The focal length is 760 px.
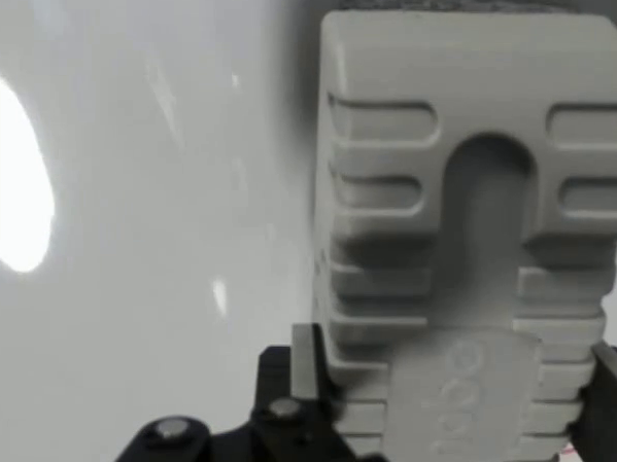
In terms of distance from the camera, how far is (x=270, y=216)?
0.705ft

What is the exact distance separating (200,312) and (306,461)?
0.424 feet

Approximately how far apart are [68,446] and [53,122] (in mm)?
133

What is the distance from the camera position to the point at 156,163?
207 mm

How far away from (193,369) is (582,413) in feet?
0.438

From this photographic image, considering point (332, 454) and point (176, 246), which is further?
point (176, 246)

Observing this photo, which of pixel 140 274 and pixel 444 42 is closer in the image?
pixel 444 42

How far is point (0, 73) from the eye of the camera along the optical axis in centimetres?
19.5

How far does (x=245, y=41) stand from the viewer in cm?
18.7

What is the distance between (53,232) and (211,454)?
0.389 ft

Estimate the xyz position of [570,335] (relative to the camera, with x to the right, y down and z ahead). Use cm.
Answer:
(5.2, 2.1, 14.9)

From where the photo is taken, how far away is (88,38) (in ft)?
0.619

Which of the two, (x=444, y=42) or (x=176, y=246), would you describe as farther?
(x=176, y=246)

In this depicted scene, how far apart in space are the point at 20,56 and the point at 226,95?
2.02 inches

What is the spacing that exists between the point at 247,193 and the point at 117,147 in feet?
0.120

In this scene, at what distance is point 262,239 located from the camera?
0.219 metres

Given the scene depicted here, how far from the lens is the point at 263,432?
4.75 inches

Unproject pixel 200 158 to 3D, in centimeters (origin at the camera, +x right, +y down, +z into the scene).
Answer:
(-2.9, -1.9, 20.5)

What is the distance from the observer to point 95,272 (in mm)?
227

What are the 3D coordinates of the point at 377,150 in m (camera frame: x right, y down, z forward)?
(0.012, -0.014, 0.131)

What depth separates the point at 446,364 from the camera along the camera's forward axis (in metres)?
0.149
